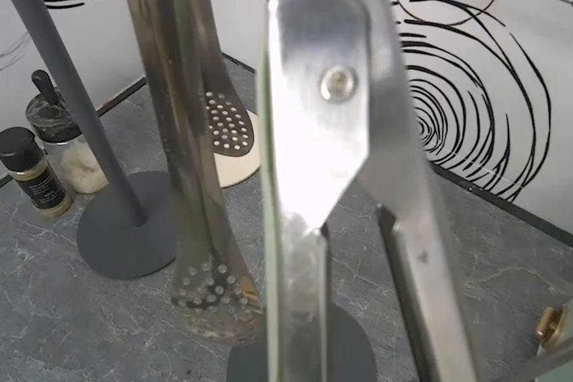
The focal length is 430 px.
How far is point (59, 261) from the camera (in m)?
0.480
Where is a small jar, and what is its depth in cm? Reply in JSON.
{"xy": [14, 145], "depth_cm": 43.8}
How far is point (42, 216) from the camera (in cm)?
51.5
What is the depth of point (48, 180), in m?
0.482
